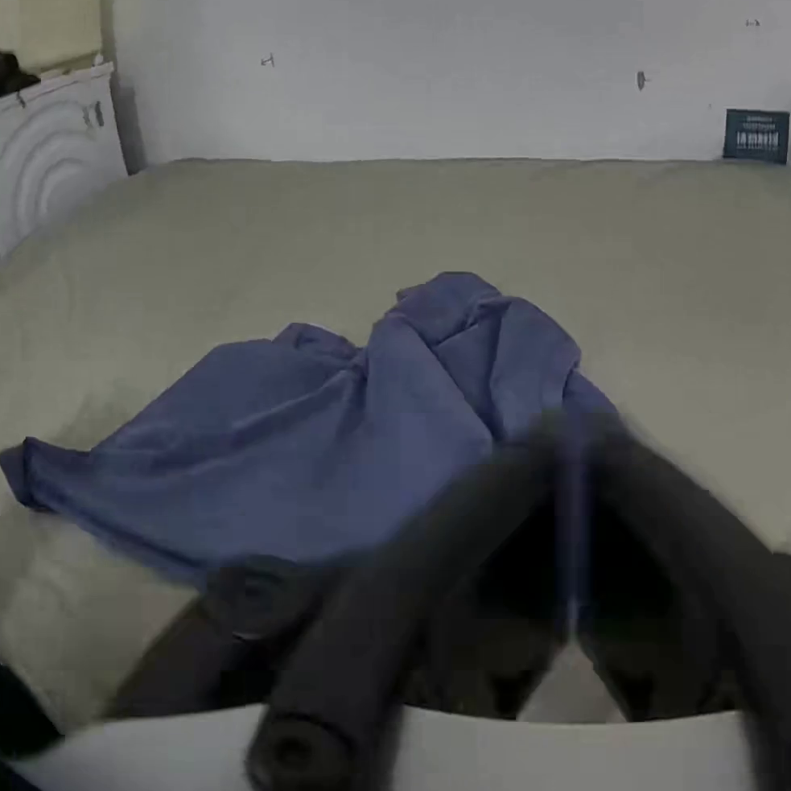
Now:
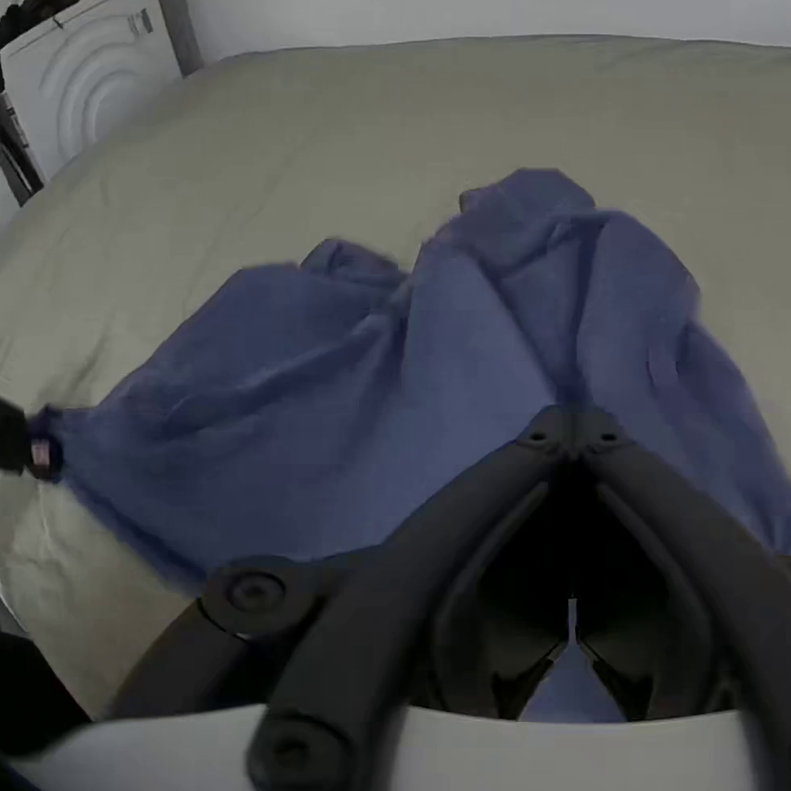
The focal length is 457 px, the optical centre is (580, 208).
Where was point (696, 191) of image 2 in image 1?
[583, 283]
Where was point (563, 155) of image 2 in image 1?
[476, 259]
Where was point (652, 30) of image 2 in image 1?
[555, 151]
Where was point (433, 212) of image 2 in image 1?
[378, 303]
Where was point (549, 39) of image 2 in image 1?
[466, 161]
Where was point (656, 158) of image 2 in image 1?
[552, 260]
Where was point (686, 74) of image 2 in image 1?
[581, 190]
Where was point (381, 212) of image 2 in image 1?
[333, 304]
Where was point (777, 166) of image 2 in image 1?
[650, 259]
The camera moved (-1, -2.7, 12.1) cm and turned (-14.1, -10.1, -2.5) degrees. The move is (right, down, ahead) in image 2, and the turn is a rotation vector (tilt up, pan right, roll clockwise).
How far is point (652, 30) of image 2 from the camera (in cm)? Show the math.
Match in image 1: (555, 151)
Lens distortion: too large to triangulate
Depth by eye ≈ 91.8 cm
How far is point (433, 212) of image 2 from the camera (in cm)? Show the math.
Match in image 1: (378, 303)
Lens distortion: too large to triangulate
Depth by eye ≈ 40.6 cm
